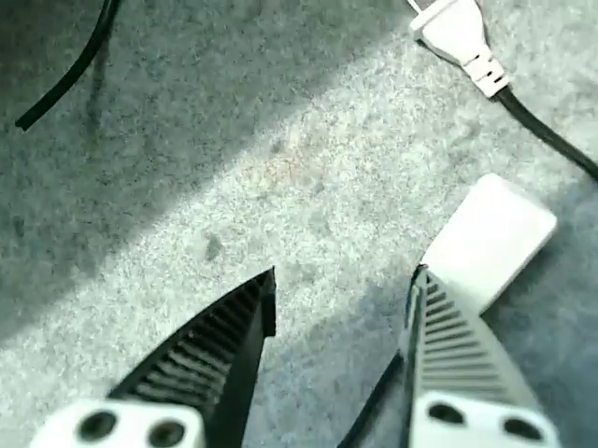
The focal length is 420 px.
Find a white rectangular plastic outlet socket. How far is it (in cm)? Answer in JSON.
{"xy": [491, 239], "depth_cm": 13.7}
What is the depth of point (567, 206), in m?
0.149
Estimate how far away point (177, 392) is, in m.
0.083
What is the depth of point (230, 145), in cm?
18.0
